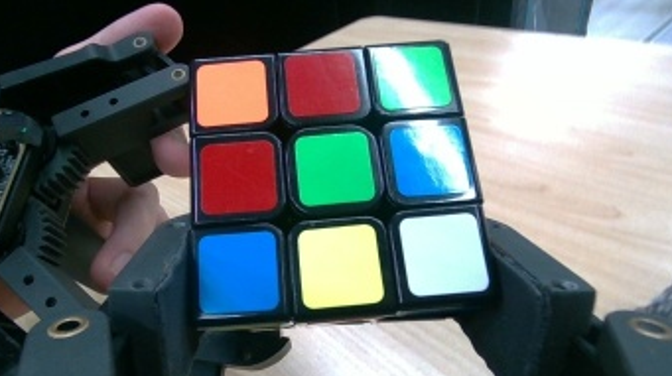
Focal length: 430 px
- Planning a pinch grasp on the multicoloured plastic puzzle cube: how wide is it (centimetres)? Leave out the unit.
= 5.6
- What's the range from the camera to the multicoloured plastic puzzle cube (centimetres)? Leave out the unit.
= 8.4
